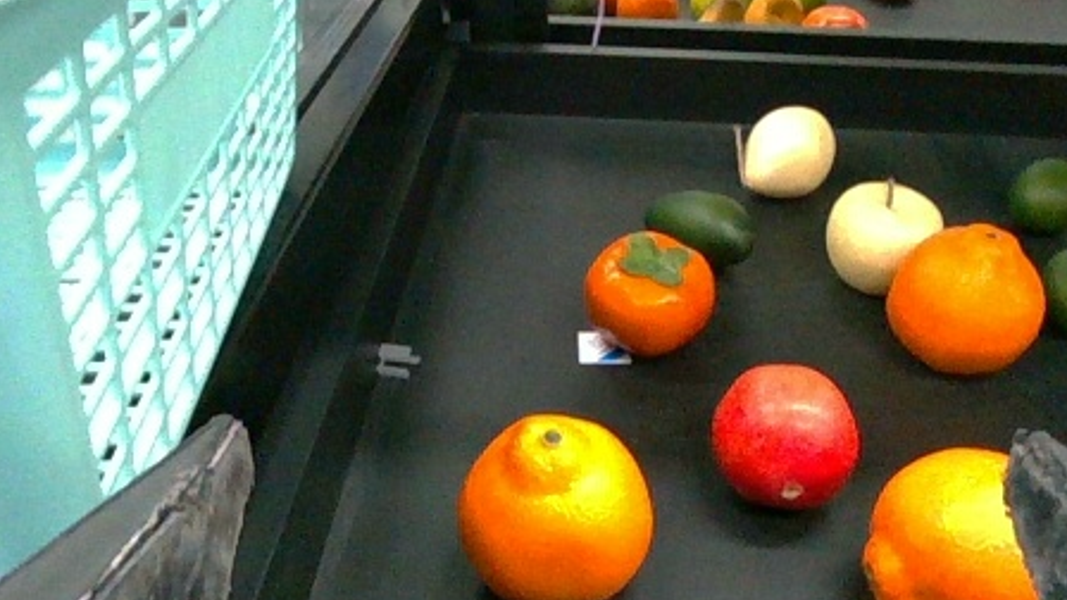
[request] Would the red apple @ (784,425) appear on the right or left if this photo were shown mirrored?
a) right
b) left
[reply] b)
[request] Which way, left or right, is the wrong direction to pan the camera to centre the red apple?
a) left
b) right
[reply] a)
